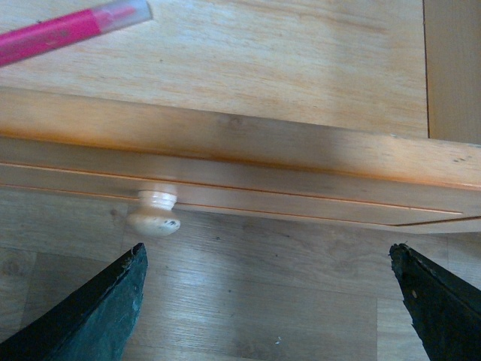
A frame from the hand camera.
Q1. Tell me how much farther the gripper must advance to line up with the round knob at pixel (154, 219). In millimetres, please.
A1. ~32 mm.

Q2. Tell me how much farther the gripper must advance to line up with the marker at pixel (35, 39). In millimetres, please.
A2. ~124 mm.

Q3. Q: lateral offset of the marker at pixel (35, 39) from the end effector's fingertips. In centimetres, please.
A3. Left by 13.3 cm.

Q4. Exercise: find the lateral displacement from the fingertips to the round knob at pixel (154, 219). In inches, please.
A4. Left by 1.8 in.

